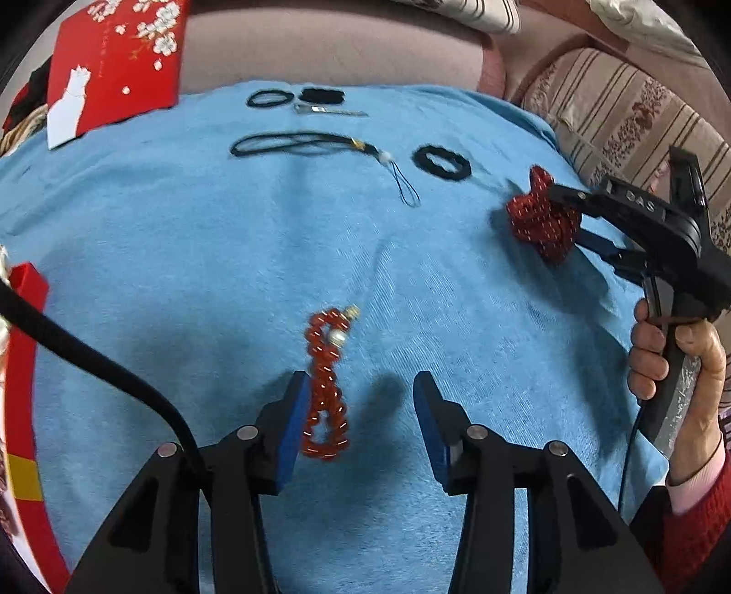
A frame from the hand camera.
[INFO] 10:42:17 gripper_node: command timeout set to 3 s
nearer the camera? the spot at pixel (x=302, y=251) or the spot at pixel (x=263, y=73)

the spot at pixel (x=302, y=251)

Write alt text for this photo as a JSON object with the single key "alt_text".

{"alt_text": "A string of red beads lies on a blue cloth in front of open black gripper jaws, while a hand at the right uses another gripper to hold a dark red dotted fabric item."}

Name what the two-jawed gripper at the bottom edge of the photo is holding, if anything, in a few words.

Nothing; its jaws are open

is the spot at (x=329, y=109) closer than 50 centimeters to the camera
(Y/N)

Y

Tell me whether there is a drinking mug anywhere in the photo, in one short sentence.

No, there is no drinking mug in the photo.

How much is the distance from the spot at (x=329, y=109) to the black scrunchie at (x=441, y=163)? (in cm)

14.2 centimeters

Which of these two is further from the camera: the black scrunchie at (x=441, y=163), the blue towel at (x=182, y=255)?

the black scrunchie

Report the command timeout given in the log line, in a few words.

3 s

